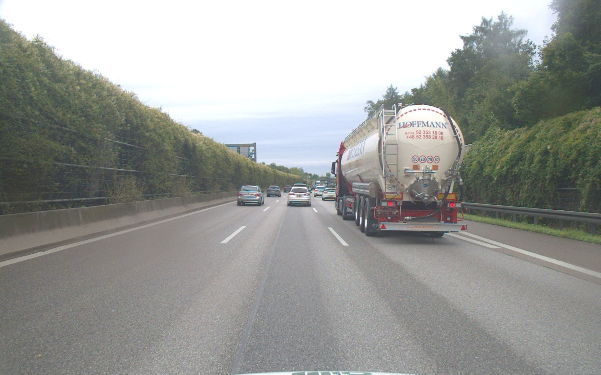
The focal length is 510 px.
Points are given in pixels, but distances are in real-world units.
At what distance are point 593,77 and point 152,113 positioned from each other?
2053 cm

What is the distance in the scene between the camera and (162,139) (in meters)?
24.2

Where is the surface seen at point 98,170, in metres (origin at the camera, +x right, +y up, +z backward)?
(-7.12, 0.45, -17.39)

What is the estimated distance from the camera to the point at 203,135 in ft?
126

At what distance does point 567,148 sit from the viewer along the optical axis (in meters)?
20.0

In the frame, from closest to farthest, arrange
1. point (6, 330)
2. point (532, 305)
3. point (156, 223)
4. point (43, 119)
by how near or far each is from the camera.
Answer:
point (6, 330) < point (532, 305) < point (43, 119) < point (156, 223)

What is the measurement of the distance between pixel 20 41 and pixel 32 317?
366 inches

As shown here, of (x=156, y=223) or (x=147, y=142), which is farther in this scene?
(x=147, y=142)

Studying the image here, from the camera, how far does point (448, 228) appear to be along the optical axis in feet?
42.2

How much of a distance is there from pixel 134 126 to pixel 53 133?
6.82 metres

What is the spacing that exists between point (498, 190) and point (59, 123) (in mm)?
22728

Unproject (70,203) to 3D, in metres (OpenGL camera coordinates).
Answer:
(-7.16, -0.55, -15.42)

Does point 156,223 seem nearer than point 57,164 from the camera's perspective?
No

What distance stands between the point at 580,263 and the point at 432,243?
3.93 meters

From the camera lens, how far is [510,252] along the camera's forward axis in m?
12.0

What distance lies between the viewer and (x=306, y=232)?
16884 millimetres

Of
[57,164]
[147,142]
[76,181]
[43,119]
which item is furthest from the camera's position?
[147,142]

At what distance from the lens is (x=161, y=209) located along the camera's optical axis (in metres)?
22.8

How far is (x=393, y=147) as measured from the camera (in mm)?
13043

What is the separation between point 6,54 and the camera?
11.3 m

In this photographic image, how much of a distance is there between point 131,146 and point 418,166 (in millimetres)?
13103

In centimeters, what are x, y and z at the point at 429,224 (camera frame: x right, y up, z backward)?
(324, -98, -1313)

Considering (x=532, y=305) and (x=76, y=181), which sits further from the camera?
(x=76, y=181)
